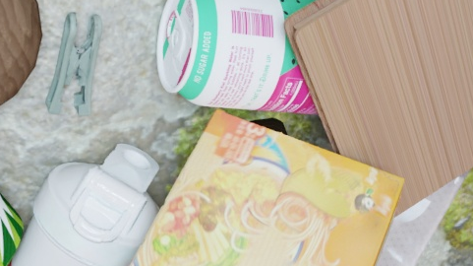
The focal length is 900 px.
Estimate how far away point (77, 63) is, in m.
0.621
